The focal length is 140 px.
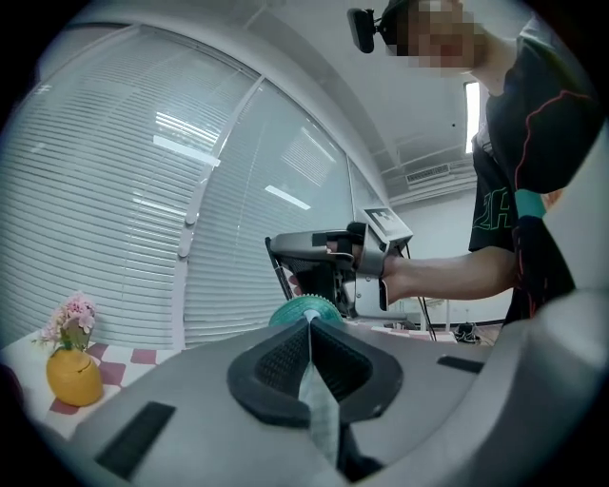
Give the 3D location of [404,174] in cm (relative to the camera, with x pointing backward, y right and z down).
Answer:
(-260.9, 216.7, -154.3)

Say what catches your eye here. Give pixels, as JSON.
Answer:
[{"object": "yellow vase", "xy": [72, 374]}]

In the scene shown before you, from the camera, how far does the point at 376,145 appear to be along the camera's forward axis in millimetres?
2142

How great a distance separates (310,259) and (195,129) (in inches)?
26.45

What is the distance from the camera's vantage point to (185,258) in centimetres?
33.4

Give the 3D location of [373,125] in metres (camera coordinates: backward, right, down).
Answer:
(-1.793, 1.085, -1.932)

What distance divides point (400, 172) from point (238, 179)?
132.31 inches

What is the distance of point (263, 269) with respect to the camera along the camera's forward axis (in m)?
0.55

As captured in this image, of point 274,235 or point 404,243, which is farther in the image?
point 274,235

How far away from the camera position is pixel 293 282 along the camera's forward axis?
199 millimetres

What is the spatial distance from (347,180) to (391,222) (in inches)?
50.54

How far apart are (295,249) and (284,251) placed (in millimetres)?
15

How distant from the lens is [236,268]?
47.6cm

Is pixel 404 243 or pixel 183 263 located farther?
pixel 183 263

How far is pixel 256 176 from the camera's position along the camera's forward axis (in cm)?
58.7

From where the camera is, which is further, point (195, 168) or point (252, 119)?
point (252, 119)

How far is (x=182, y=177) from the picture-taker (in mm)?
361

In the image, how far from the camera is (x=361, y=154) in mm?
1820
